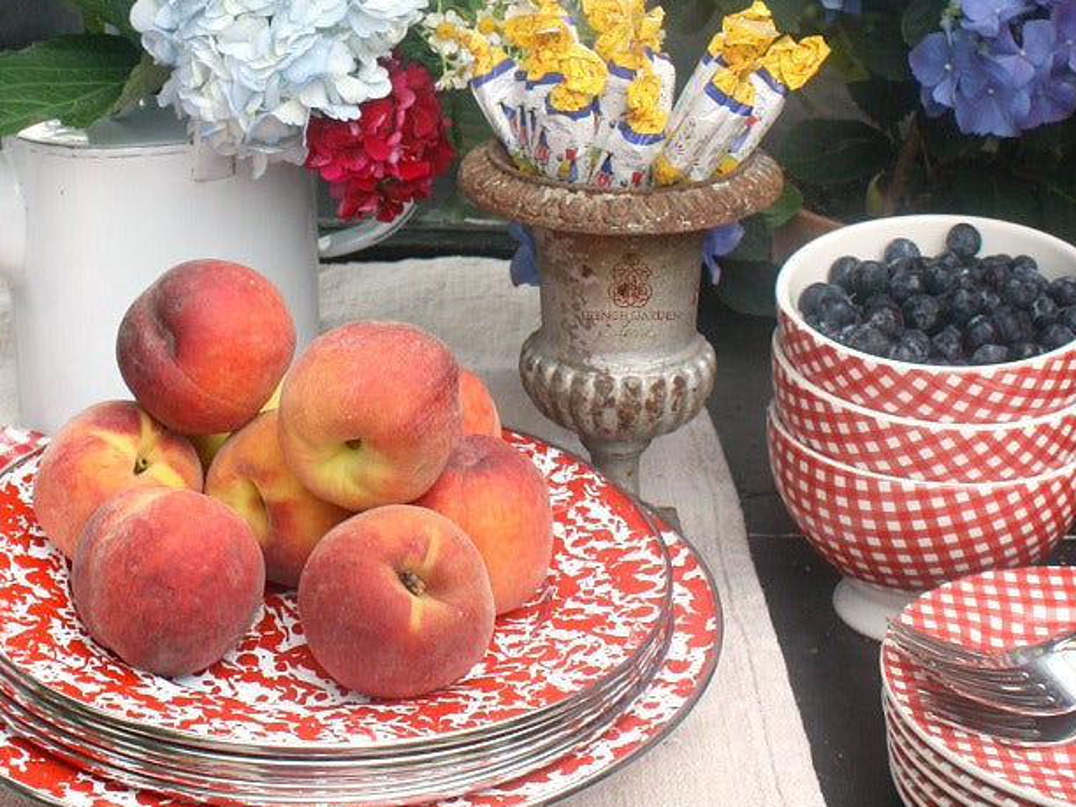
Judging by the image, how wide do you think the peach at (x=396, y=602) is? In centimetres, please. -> About 7.5cm
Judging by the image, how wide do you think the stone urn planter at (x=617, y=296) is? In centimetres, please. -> About 14.3cm
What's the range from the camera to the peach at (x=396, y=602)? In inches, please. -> About 41.6in
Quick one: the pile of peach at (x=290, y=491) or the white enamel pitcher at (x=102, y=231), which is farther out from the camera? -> The white enamel pitcher
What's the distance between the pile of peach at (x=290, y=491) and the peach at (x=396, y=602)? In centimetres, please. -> About 9.3cm
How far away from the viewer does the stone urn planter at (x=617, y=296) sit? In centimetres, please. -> About 128.3cm
